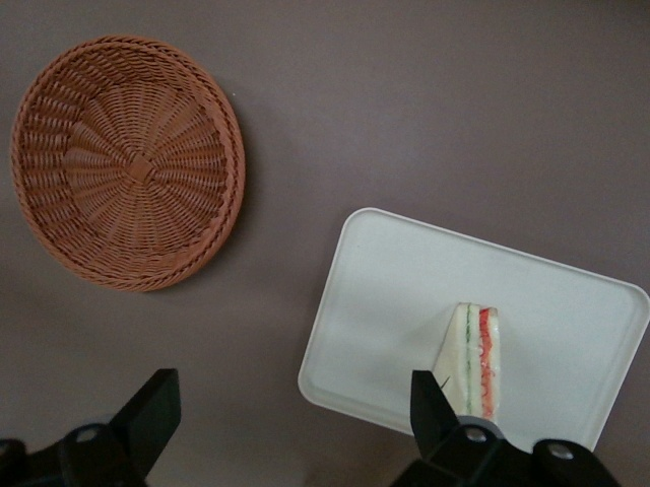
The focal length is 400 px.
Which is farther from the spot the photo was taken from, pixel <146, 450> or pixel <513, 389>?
pixel <513, 389>
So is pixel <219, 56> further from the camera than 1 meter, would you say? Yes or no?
no
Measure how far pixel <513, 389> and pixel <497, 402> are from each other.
roughly 0.059 meters
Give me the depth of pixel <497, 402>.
roughly 0.448 meters
